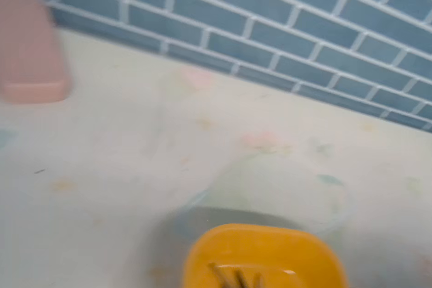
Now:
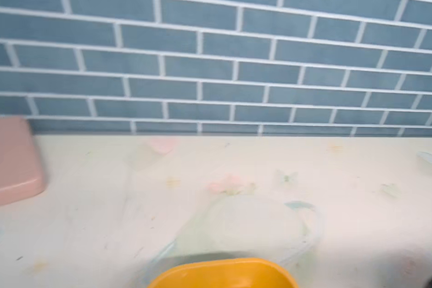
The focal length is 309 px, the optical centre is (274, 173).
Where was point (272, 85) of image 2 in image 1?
[325, 44]
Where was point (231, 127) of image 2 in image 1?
[267, 77]
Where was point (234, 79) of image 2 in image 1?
[289, 25]
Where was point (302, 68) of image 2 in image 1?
[361, 34]
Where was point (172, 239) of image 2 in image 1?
[206, 187]
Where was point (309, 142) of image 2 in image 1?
[344, 115]
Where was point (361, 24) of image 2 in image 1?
out of view
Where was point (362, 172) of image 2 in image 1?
[391, 160]
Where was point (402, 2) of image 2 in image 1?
out of view
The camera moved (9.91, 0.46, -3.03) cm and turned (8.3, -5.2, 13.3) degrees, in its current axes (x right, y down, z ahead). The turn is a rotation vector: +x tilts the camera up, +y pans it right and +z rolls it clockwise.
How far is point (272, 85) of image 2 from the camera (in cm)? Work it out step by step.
In image 1: (325, 44)
Lens distortion: small, but non-square pixels can throw off triangulation
Estimated depth ≈ 58.4 cm
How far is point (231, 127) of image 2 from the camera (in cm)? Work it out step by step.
In image 1: (267, 77)
Lens distortion: small, but non-square pixels can throw off triangulation
Estimated depth ≈ 63.0 cm
